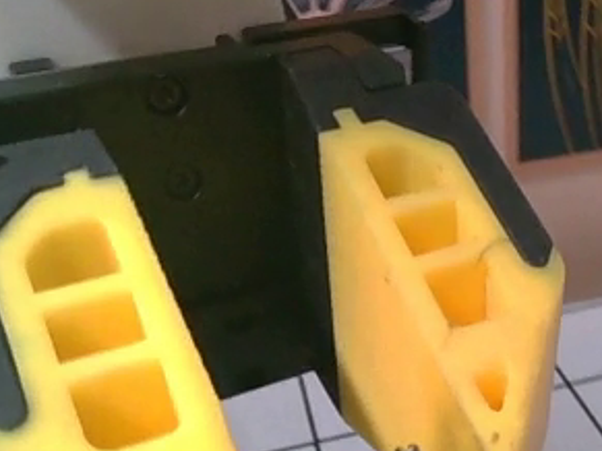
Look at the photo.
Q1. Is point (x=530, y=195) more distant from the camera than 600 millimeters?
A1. Yep.

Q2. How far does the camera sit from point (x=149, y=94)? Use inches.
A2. 5.5 inches.

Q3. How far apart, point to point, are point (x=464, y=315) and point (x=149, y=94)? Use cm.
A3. 6.2 centimeters.

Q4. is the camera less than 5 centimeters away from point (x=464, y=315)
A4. Nope.

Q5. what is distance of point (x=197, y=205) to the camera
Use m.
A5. 0.150 meters.

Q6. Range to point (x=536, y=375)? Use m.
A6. 0.100 meters.

